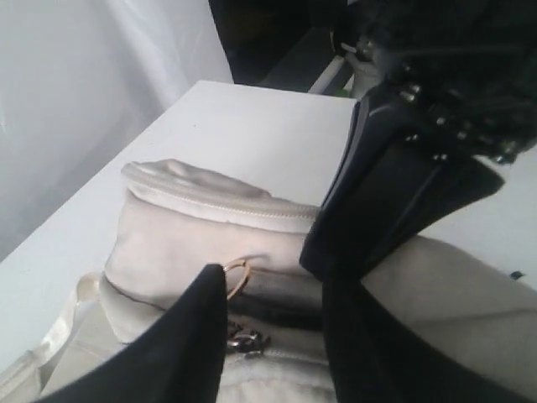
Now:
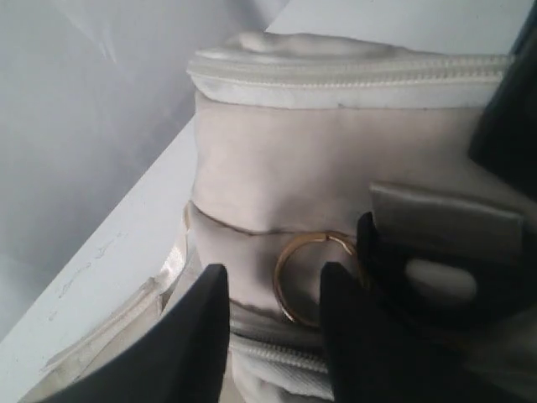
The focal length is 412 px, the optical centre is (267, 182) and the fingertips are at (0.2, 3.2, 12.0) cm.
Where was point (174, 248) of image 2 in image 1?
[58, 321]
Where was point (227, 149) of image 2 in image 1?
[144, 236]
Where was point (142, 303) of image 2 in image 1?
[18, 377]
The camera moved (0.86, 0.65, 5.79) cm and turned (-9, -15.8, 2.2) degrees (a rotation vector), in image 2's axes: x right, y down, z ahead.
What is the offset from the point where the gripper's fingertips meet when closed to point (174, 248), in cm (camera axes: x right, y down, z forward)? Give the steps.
Same point in image 1: (58, 321)
Lens distortion: small, but the parallax is too slight for a reliable depth
Depth ≈ 34.2 cm
Right of the camera = (x - centre x) · depth / focal length = (174 - 267) · 34.2 / 412 = -7.7 cm
Down from the camera = (y - centre y) · depth / focal length = (248 - 182) · 34.2 / 412 = 5.5 cm
Offset = (right, down, depth) - fingertips = (-7.7, 5.5, 34.2) - (0.2, 3.2, 12.0) = (-7.9, 2.3, 22.2) cm
Between the fingers? no
